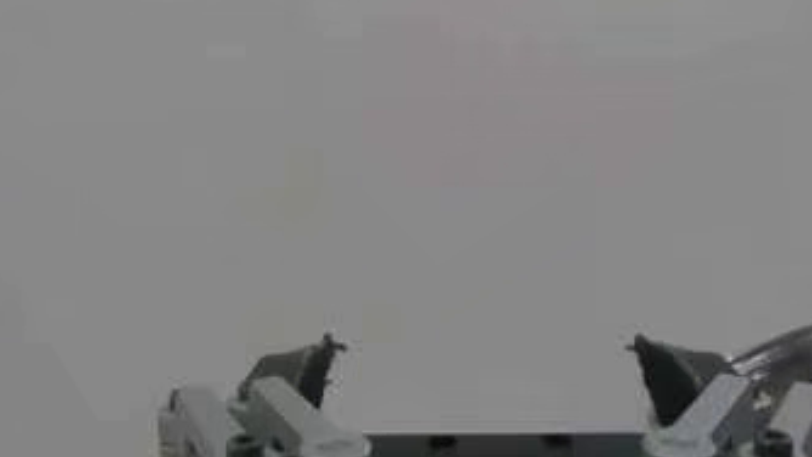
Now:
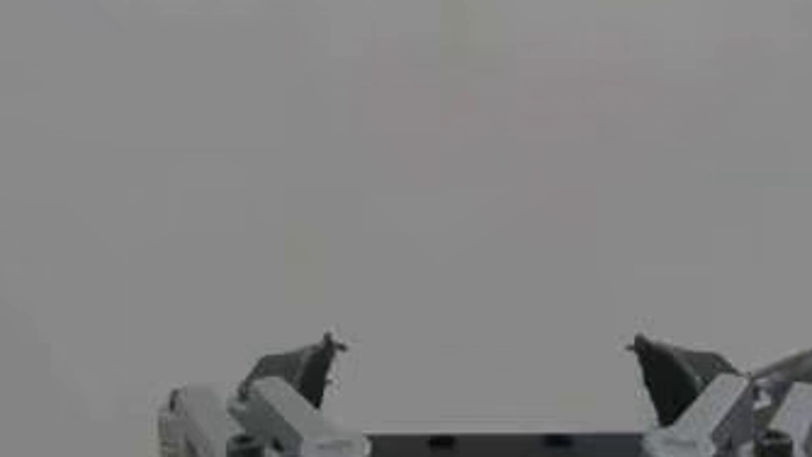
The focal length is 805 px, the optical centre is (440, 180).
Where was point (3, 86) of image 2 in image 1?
[2, 63]
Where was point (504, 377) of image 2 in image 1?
[504, 354]
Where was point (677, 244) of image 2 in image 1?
[677, 222]
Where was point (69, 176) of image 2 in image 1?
[68, 153]
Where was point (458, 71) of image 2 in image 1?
[458, 49]
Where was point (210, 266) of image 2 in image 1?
[210, 243]
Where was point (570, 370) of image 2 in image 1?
[569, 347]
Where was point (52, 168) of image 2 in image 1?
[51, 145]
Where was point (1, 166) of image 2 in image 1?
[0, 143]
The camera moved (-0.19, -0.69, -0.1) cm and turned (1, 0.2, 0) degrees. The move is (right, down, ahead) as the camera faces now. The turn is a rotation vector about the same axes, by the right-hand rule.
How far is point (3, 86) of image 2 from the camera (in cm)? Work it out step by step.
In image 1: (2, 63)
Lens distortion: small
Without the rotation = (2, 63) rotated by (-1, -0.2, 0) degrees = (-1, 77)
Shift in y = 77 - 86 = -9 px, too small to triangulate
Estimated depth ≈ 59.2 cm
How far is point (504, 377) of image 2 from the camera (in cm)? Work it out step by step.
In image 1: (504, 354)
Lens distortion: small
Without the rotation = (504, 354) rotated by (-1, -0.2, 0) degrees = (501, 369)
Shift in y = 369 - 377 = -8 px, too small to triangulate
Estimated depth ≈ 63.8 cm
